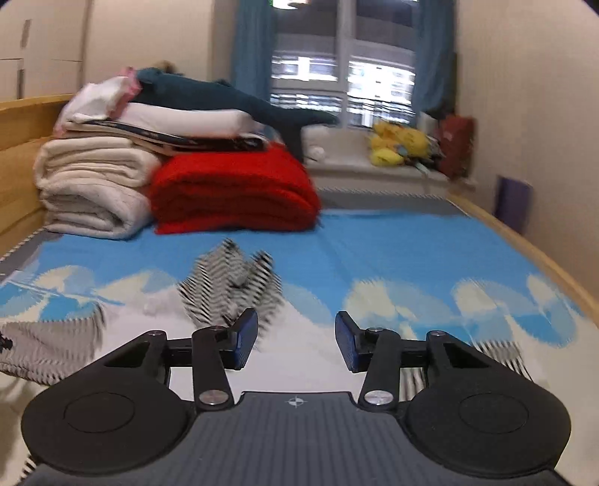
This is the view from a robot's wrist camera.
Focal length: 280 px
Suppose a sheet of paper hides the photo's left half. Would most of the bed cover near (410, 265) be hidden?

No

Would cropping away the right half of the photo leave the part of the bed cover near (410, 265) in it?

No

